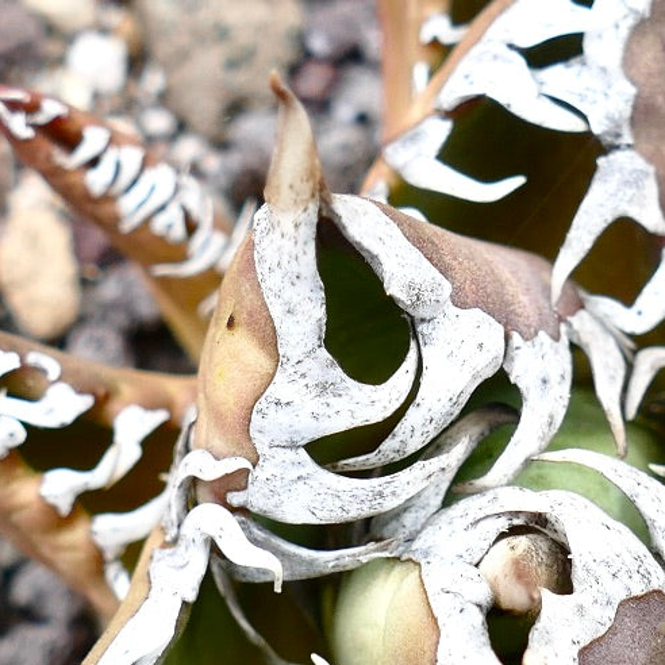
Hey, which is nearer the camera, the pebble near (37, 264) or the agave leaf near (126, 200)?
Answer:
The agave leaf.
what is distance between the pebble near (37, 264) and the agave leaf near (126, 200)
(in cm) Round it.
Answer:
Around 6 centimetres.
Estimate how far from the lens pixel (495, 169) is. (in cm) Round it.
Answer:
That's 22 centimetres.
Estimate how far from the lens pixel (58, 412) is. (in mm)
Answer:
Approximately 223 millimetres.
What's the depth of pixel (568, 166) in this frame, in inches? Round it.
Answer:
9 inches.
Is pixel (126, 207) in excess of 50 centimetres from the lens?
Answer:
no
